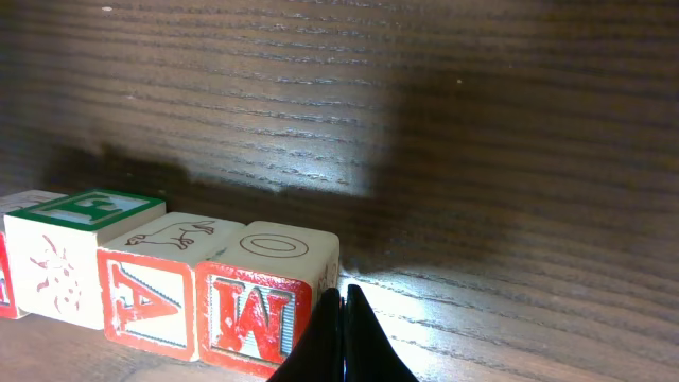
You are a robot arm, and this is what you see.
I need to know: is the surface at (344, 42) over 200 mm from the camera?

No.

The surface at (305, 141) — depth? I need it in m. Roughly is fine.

0.10 m.

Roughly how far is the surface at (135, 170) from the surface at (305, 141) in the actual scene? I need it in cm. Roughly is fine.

6 cm.

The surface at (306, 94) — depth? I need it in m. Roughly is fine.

0.10 m.

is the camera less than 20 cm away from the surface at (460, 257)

Yes.

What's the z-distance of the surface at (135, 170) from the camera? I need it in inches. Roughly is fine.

5 in.

